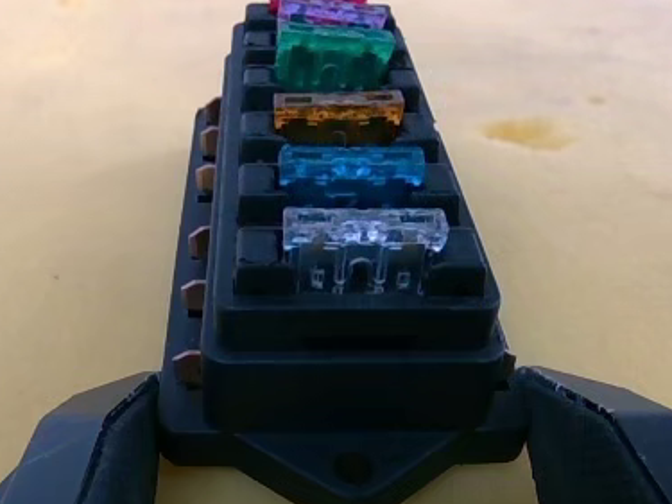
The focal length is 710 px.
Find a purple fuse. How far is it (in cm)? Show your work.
Location: (300, 9)
Edge pixels: (278, 9), (387, 15)
Span in the image = sqrt((387 - 278)^2 + (15 - 9)^2) = 109 px
Actual span: about 2.2 cm
Distance = focal length * actual span / span in the image = 710 * 2.2 / 109 = 14.3 cm
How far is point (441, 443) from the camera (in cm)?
9.1
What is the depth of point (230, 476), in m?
0.095
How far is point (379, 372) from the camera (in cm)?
8.9
